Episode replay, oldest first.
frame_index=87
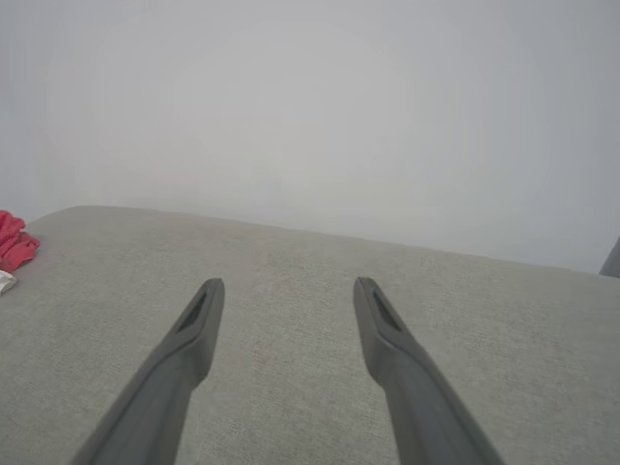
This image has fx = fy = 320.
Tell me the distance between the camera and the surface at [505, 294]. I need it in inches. 14.1 in.
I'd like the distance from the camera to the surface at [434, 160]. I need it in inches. 21.2 in.
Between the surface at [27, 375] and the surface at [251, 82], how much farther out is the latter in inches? 10.9 in.
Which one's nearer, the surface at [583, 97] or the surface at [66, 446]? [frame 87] The surface at [66, 446].
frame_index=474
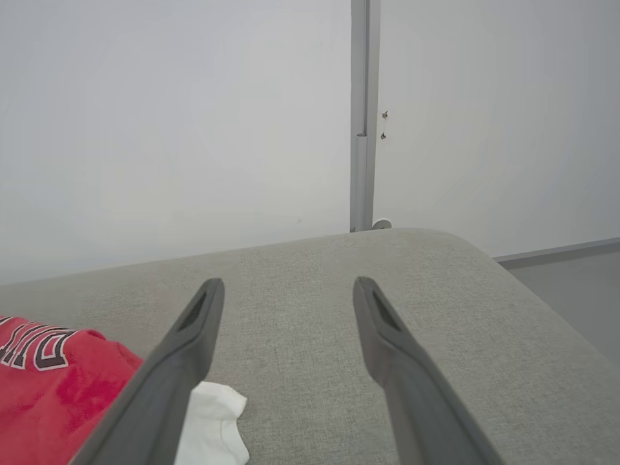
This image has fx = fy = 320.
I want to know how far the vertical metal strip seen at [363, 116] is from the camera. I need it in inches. 24.5 in.
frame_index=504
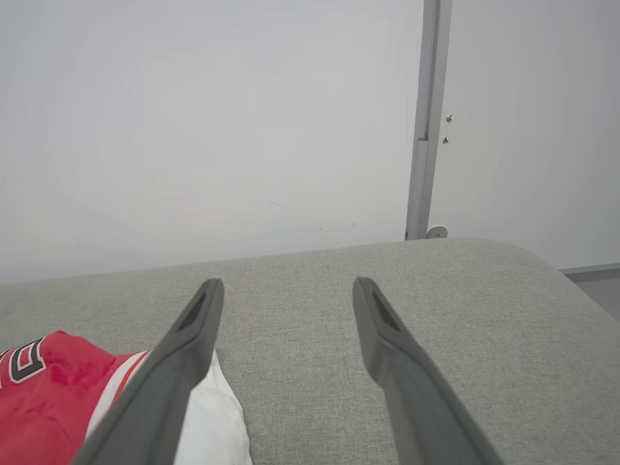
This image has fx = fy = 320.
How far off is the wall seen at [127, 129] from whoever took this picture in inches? 19.9 in.
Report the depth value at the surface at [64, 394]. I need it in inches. 8.6 in.
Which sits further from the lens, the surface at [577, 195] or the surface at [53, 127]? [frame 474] The surface at [577, 195].
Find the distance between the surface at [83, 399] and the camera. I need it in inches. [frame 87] 9.7 in.
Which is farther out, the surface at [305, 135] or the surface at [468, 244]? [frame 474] The surface at [305, 135].
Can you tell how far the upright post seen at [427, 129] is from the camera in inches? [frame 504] 25.0 in.
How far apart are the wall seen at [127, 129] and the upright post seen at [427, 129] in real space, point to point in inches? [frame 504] 21.4 in.
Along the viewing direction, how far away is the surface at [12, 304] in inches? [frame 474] 14.2 in.
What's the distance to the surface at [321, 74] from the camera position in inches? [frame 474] 21.2 in.
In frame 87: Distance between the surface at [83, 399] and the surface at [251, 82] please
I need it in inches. 19.8 in.
